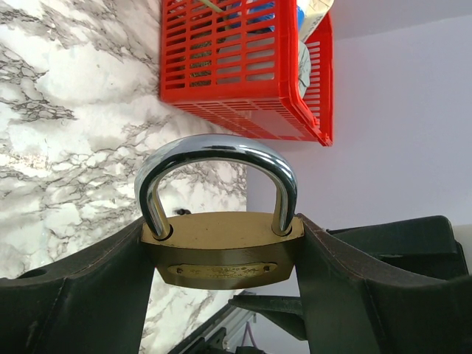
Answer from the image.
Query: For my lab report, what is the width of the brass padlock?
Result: 0.055 meters
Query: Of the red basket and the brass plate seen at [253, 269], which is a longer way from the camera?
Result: the red basket
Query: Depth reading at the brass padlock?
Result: 0.109 meters
